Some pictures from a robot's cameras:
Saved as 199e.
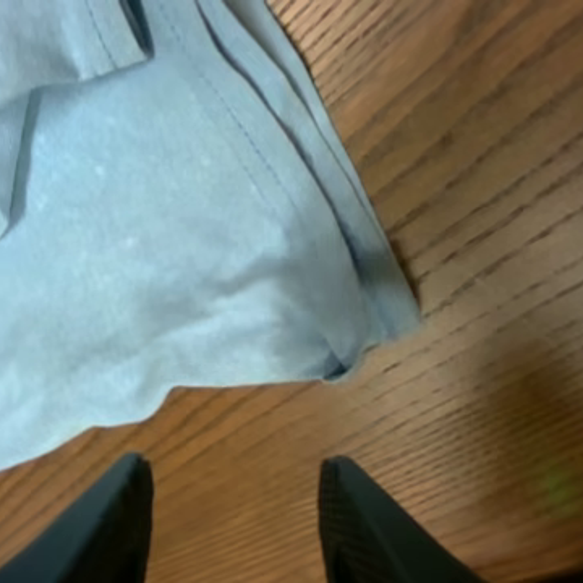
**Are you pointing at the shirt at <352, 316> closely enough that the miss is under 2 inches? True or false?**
True

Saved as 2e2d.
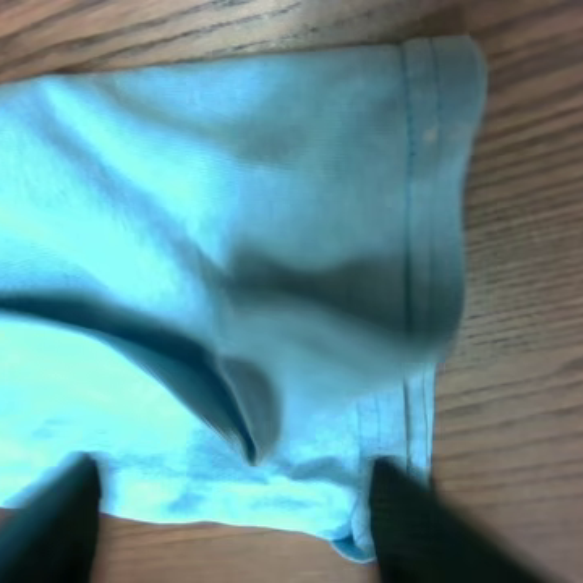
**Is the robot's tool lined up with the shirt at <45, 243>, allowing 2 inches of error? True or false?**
False

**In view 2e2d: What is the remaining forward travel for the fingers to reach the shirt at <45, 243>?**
~3.6 inches

